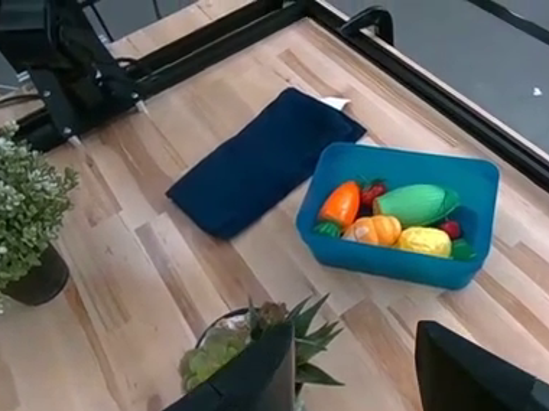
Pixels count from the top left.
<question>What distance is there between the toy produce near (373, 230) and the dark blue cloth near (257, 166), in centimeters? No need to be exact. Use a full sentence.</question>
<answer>The estimated distance from the dark blue cloth near (257, 166) to the toy produce near (373, 230) is 20 cm.</answer>
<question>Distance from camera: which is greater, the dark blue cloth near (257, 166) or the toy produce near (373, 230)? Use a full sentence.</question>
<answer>Of the pair the dark blue cloth near (257, 166) and the toy produce near (373, 230), the one farther out is the dark blue cloth.</answer>
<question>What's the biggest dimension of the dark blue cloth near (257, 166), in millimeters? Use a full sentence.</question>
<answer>Measured end to end, the dark blue cloth near (257, 166) is approximately 232 mm.</answer>
